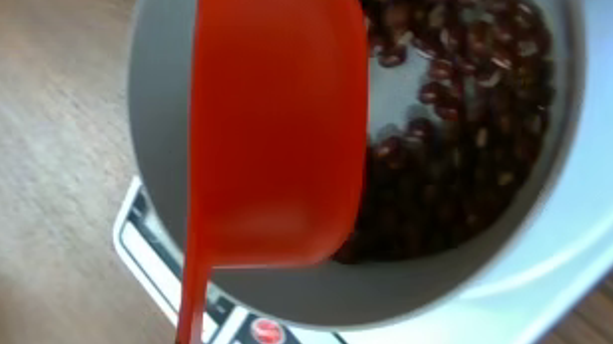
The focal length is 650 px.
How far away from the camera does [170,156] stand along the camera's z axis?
0.191 m

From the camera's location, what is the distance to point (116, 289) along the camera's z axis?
1.030 feet

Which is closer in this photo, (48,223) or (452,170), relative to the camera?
(452,170)

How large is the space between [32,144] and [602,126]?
0.285m

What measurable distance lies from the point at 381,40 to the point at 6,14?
26.2cm

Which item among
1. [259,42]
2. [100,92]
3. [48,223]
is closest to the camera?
[259,42]

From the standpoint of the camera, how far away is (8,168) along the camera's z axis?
35.7cm

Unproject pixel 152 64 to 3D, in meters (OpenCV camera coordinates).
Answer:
(-0.046, -0.032, 0.189)

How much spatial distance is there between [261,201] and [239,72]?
2.0 cm

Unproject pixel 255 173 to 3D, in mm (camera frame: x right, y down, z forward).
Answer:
(-8, 0, 99)

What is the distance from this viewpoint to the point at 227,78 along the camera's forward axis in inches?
3.91

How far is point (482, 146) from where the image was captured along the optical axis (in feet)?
0.573

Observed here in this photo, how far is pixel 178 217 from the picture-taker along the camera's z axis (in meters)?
0.184

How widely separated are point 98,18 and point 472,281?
0.245 meters

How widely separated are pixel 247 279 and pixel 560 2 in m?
0.101

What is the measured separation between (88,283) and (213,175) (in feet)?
0.836

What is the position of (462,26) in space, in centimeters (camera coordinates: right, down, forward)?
(4.0, -3.8, 17.8)

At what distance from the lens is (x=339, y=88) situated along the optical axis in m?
0.104

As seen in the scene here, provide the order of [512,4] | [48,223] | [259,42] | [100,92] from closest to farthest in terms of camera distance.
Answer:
[259,42] < [512,4] < [100,92] < [48,223]

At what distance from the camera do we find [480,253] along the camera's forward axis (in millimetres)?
154

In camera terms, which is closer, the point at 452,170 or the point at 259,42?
the point at 259,42

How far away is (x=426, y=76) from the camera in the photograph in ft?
0.607

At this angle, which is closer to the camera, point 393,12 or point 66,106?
point 393,12
